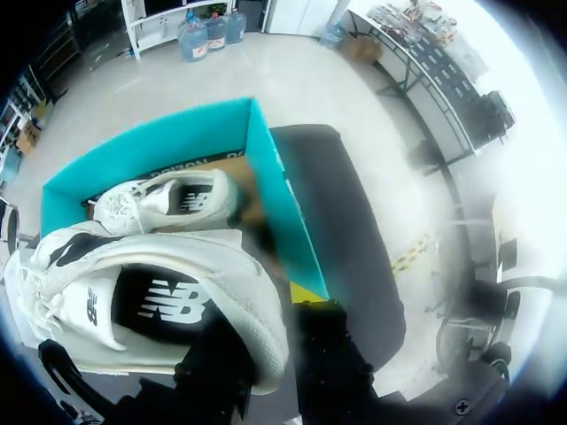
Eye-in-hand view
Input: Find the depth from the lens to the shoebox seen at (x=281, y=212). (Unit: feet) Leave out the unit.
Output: 0.8
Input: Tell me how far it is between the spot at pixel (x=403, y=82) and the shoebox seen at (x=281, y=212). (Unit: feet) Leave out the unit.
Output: 9.0
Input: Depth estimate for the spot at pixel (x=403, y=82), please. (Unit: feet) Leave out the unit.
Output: 5.2
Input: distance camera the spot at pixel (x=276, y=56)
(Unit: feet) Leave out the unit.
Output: 4.9
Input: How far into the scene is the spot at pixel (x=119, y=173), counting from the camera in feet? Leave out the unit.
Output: 0.8
